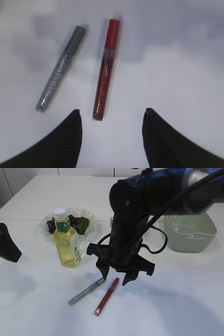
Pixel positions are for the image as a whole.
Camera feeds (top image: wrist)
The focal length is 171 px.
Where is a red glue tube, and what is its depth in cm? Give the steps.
Location: (105, 70)
Edge pixels: (96, 119), (115, 19)
Apparent size = √((115 − 96)² + (119 − 19)²) = 102 px
True size ≈ 12.7 cm
Distance = focal length × true size / apparent size = 171 × 12.7 / 102 = 21.3 cm
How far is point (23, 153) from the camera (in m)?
0.070
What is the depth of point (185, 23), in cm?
18.9
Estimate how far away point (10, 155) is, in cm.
29.1
